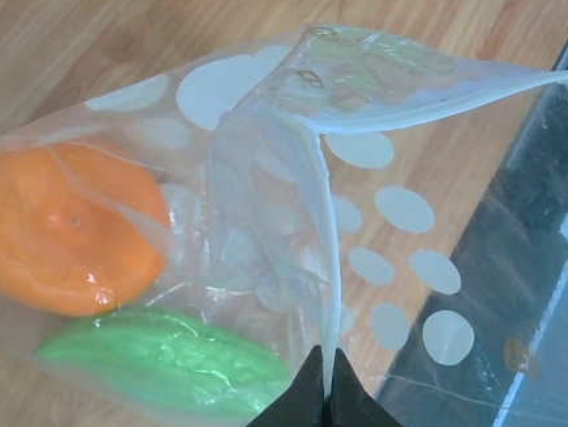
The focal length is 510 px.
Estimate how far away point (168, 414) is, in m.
0.29
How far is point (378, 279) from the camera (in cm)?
37.1
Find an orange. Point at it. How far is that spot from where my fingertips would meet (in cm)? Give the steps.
Where the fingertips would meet: at (326, 361), depth ≈ 14.9 cm
Orange: at (42, 233), depth ≈ 21.6 cm
Forward = object depth − fingertip depth = 21.6 − 14.9 = 6.7 cm
Right of the fingertips ≈ -12.1 cm
Down from the fingertips ≈ -4.5 cm
Distance = √(forward² + right² + down²) = √(6.7² + (-12.1)² + (-4.5)²) = 14.5 cm
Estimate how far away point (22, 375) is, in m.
0.25
